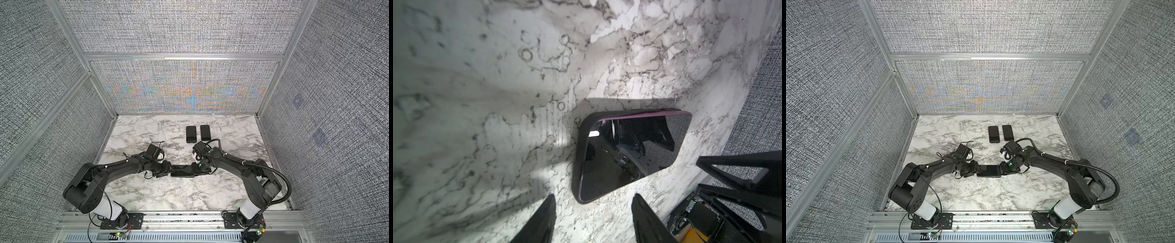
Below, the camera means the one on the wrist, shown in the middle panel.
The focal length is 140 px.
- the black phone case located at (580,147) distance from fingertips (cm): 3.7
